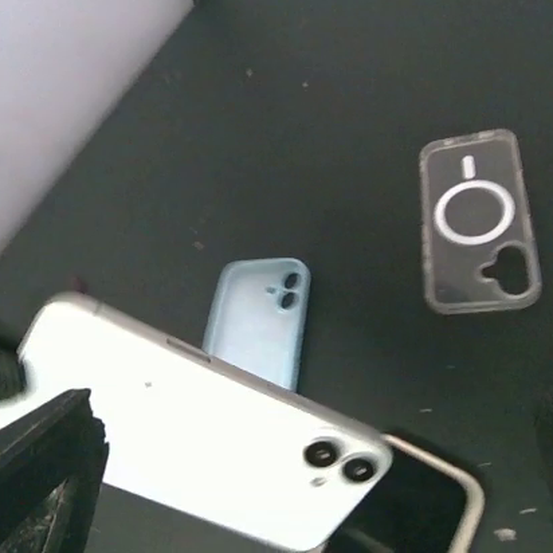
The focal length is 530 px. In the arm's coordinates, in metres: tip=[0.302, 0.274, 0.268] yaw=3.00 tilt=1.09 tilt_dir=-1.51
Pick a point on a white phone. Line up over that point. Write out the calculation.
White phone: pixel (189, 439)
Going straight down, the gripper lands at: (481, 532)
Gap right in the image ≈ -0.080 m
Gap up in the image ≈ 0.019 m
Image right, in the arm's axes = (cos(yaw), sin(yaw)) = (cos(3.00), sin(3.00)) = (-0.990, 0.141)
Image up, in the arm's axes = (-sin(yaw), cos(yaw)) = (-0.141, -0.990)
Move = gap right * image right + gap up * image up = -0.080 * (-0.990, 0.141) + 0.019 * (-0.141, -0.990) = (0.077, -0.030) m
Goal = tip + move = (0.302, 0.274) + (0.077, -0.030) = (0.379, 0.244) m
Distance to move = sqrt(0.077^2 + (-0.030)^2) = 0.083 m
Lined up before the move (within 0.02 m)? 0.083 >= 0.02, so no
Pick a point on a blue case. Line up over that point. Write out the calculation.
Blue case: pixel (259, 321)
Going straight down, the gripper lands at: (481, 532)
Gap right in the image ≈ -0.146 m
Gap up in the image ≈ 0.151 m
Image right, in the arm's axes = (cos(yaw), sin(yaw)) = (cos(3.00), sin(3.00)) = (-0.990, 0.141)
Image up, in the arm's axes = (-sin(yaw), cos(yaw)) = (-0.141, -0.990)
Move = gap right * image right + gap up * image up = -0.146 * (-0.990, 0.141) + 0.151 * (-0.141, -0.990) = (0.123, -0.170) m
Goal = tip + move = (0.302, 0.274) + (0.123, -0.170) = (0.425, 0.104) m
Distance to move = sqrt(0.123^2 + (-0.170)^2) = 0.210 m
Lined up before the move (within 0.02 m)? 0.210 >= 0.02, so no
